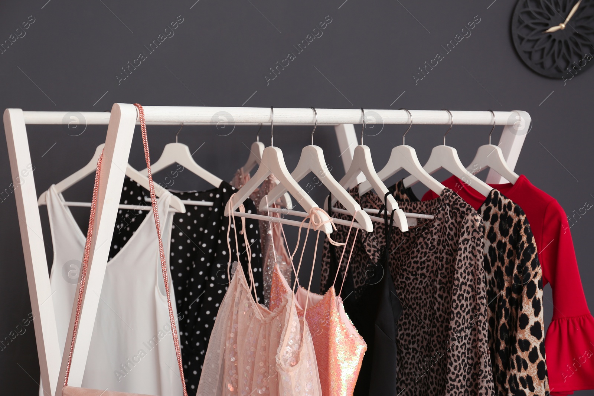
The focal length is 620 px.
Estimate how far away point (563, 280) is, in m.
1.665
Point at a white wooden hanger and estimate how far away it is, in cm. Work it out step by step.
Pixel: (129, 174)
Opposite edges: (43, 192), (181, 201)
Apparent size = sqrt((181 - 43)**2 + (201 - 192)**2) = 138 px
Real size ~ 41.3 cm
Distance from the camera = focal length * real size / apparent size = 620 * 41.3 / 138 = 185.6 cm
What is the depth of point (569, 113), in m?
2.497
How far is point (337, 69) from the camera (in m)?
2.321
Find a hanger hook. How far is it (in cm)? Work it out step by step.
Pixel: (272, 126)
Opposite edges: (272, 107), (272, 146)
Apparent size = 146 - 107 = 39 px
Real size ~ 10.2 cm
Distance from the camera = focal length * real size / apparent size = 620 * 10.2 / 39 = 162.2 cm
